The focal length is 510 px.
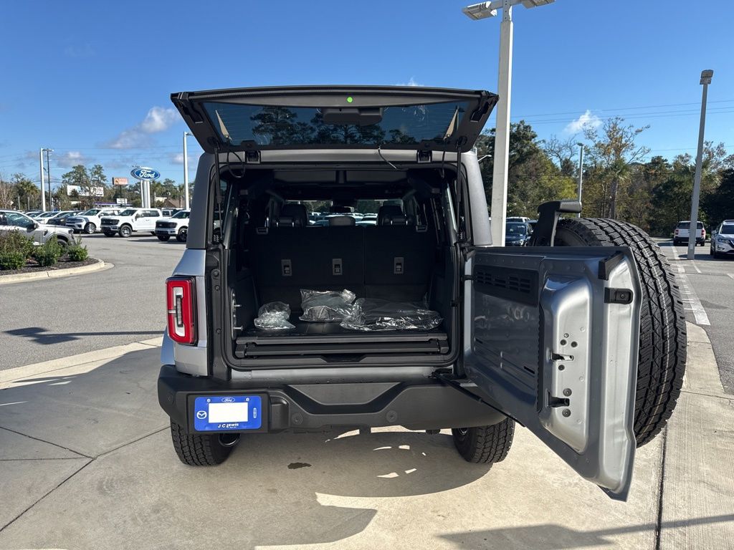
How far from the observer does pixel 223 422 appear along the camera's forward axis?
241cm

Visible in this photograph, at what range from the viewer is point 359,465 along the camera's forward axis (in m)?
3.12

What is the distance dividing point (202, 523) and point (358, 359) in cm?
112

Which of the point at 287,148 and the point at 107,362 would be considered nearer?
the point at 287,148

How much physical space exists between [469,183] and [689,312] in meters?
7.53

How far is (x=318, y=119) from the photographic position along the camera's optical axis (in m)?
2.45

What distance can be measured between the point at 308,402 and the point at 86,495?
4.66 ft

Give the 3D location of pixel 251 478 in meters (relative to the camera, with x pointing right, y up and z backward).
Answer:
(-0.68, -1.19, -2.96)

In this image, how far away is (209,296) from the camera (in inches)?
101

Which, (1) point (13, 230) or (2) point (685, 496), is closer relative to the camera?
(2) point (685, 496)

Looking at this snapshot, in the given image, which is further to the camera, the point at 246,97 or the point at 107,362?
the point at 107,362

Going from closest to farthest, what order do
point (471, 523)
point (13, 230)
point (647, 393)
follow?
point (647, 393)
point (471, 523)
point (13, 230)

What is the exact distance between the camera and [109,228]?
1143 inches

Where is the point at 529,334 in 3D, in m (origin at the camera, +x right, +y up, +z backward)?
(0.67, -0.24, -2.09)

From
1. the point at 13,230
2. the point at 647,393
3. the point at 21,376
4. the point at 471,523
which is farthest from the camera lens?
the point at 13,230

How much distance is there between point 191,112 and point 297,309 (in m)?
1.87

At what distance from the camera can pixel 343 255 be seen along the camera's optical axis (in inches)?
153

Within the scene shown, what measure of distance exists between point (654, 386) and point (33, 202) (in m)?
88.9

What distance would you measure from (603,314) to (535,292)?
39 centimetres

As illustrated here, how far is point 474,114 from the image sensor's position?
8.04ft

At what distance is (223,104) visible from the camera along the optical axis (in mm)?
2287

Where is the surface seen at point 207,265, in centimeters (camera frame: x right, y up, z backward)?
(-81, 5, -256)

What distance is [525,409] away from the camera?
2059 mm
